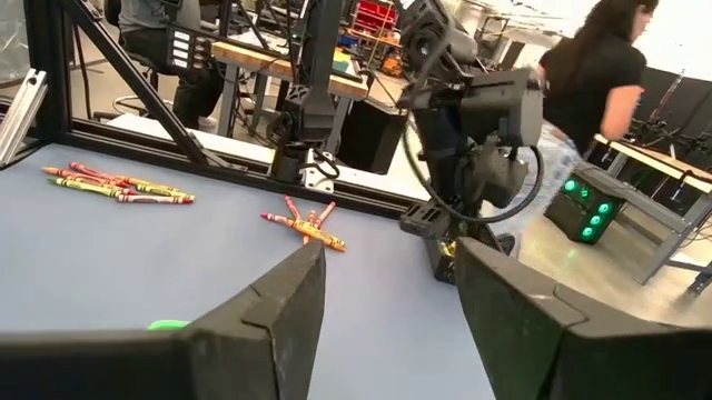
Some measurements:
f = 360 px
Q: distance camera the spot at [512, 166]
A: Approx. 40.2 cm
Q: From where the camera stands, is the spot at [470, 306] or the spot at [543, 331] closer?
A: The spot at [543, 331]
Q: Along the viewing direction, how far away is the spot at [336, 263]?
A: Approx. 49.2 cm
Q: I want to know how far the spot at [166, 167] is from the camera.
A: Approx. 58.4 cm
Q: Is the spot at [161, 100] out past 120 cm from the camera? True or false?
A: False
